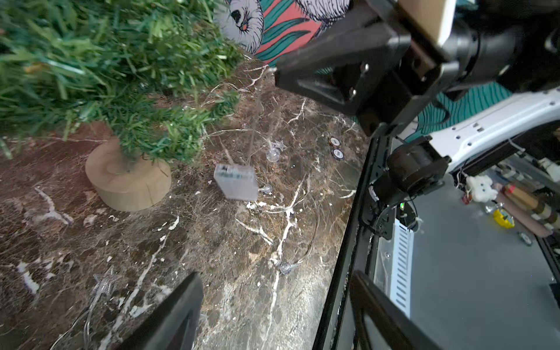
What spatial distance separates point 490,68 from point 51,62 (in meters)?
0.290

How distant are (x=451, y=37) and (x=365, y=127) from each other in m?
0.078

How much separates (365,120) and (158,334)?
0.183 m

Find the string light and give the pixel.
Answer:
(272, 155)

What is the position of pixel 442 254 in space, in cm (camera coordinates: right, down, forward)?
(36.2, 17.1, 42.4)

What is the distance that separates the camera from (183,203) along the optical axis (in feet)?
1.016

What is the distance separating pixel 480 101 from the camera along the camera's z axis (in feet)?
1.699

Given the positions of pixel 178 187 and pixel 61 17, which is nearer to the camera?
pixel 61 17

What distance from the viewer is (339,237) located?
36.9 cm

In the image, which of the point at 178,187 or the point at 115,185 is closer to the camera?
the point at 115,185

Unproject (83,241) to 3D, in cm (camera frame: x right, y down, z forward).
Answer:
(-23.7, 8.4, 24.2)

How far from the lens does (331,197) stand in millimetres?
419

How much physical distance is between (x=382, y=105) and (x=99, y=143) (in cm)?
40.8

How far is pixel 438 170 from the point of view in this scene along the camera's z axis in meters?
0.331

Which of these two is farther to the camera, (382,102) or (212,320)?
(212,320)

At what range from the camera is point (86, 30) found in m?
0.116

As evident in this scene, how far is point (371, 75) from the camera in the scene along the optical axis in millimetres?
144

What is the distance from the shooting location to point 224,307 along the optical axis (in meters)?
0.250
